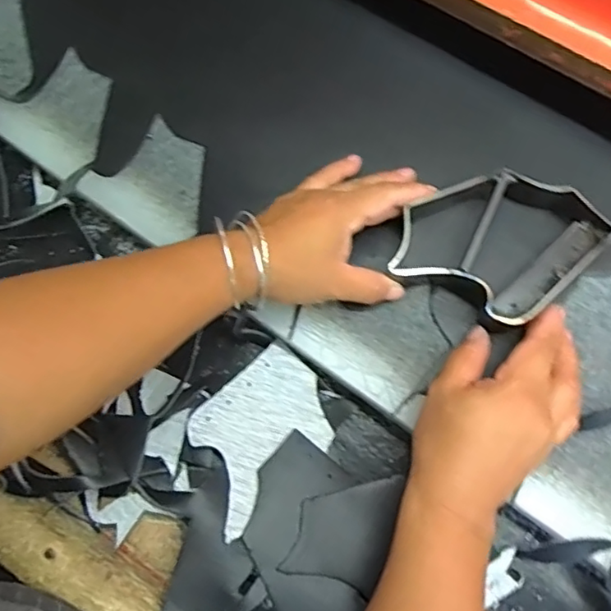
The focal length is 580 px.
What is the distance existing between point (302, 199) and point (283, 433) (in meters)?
0.17

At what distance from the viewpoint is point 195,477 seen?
0.42 metres

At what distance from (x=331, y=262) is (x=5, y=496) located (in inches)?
10.49

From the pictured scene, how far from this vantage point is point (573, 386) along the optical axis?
0.37 m

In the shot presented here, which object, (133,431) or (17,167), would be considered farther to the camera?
(17,167)

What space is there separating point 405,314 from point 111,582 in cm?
26.7

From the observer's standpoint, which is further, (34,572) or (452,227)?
(452,227)

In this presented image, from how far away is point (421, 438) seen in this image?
0.36m

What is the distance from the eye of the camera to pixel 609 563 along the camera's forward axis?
37.2cm

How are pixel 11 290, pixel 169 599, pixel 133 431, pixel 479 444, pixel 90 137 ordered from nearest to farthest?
pixel 11 290, pixel 479 444, pixel 169 599, pixel 133 431, pixel 90 137

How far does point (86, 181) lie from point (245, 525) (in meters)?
0.29

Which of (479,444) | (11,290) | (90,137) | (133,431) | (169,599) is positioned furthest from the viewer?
(90,137)

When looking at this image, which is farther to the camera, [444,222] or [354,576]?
[444,222]

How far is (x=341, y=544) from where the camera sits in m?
0.40

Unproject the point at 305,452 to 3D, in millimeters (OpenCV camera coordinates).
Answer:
(0, 109, 426)

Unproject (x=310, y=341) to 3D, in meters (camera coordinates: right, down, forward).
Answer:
(0.003, 0.026, 0.420)

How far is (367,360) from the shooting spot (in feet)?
1.37

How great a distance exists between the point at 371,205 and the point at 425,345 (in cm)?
10.9

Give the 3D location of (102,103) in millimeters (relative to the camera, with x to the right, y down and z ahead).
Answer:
(-169, -167, 479)

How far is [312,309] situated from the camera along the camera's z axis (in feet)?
1.39

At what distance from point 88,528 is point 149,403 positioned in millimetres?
95

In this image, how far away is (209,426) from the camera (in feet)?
1.39

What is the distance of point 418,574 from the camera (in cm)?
33.1
